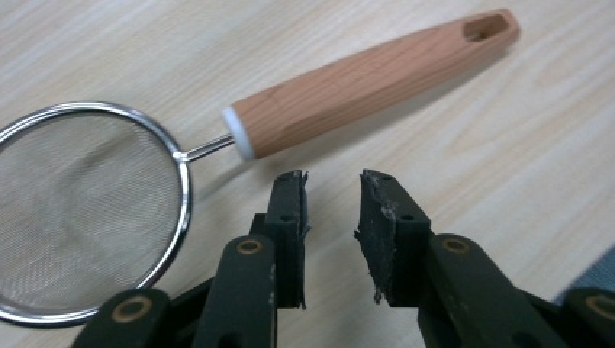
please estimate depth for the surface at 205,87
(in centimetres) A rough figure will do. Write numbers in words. fifteen centimetres
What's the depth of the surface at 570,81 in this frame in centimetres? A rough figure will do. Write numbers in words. seventeen centimetres
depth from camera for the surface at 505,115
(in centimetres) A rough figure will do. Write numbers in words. sixteen centimetres
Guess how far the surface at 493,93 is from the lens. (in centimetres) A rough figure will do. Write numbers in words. sixteen centimetres
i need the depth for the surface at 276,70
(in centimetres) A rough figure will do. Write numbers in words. sixteen centimetres
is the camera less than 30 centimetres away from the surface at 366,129 yes
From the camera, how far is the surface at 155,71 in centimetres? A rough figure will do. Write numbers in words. fifteen centimetres
